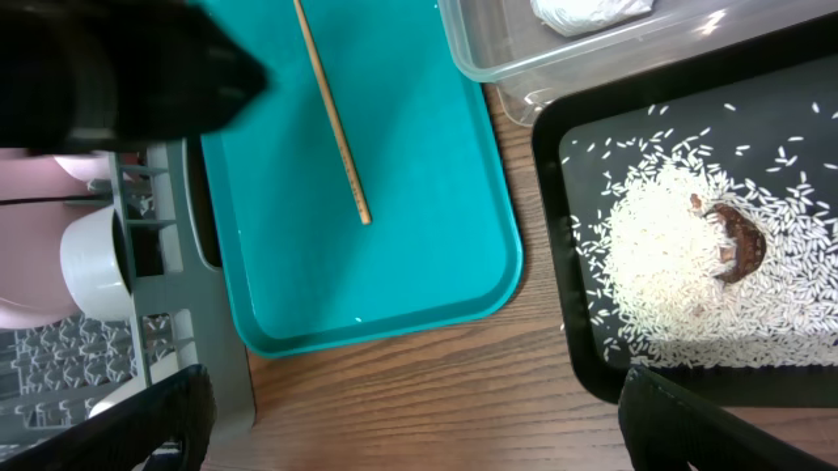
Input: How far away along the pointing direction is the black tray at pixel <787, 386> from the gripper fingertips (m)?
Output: about 0.106 m
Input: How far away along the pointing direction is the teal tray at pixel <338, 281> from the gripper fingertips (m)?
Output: about 0.263 m
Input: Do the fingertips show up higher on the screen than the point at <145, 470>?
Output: yes
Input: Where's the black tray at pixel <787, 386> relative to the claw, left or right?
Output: right
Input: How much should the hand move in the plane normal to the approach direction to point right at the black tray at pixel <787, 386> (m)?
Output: right by 0.205 m and down by 0.102 m
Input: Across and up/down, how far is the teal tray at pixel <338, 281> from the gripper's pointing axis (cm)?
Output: left by 7.2 cm and down by 13.0 cm
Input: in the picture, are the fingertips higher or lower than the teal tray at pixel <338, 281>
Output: lower
